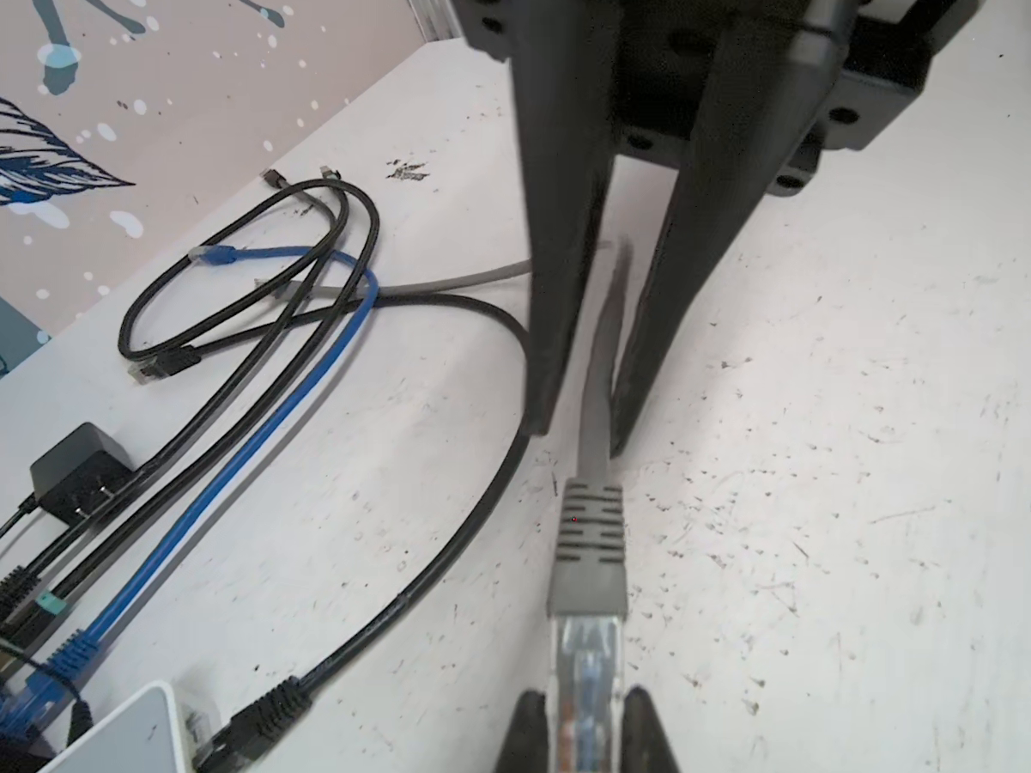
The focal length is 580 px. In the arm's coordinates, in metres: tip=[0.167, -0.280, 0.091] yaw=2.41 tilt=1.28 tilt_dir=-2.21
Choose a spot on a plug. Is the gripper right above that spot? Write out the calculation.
Plug: at (585, 701)
Where the gripper would land: (575, 718)
Offset right in the image: about 0.004 m
Offset up in the image: about 0.000 m
Image right, in the arm's axes = (cos(yaw), sin(yaw)) = (cos(2.41), sin(2.41)) = (-0.744, 0.668)
Image up, in the arm's axes = (-sin(yaw), cos(yaw)) = (-0.668, -0.744)
Move = offset right * image right + offset up * image up = 0.004 * (-0.744, 0.668) + 0.000 * (-0.668, -0.744) = (-0.003, 0.003) m
Target = tip + move = (0.167, -0.280) + (-0.003, 0.003) = (0.164, -0.277) m
Distance to move = sqrt((-0.003)^2 + 0.003^2) = 0.004 m
Lined up (within 0.02 m)? 0.004 < 0.02, so yes
